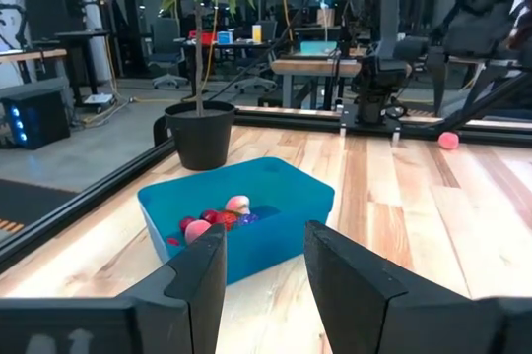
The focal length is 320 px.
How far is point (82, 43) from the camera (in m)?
4.106
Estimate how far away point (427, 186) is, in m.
0.491
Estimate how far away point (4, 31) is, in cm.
322.5
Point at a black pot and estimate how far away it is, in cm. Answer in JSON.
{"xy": [201, 133], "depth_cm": 51.7}
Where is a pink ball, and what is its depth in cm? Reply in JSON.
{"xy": [448, 139], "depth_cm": 62.3}
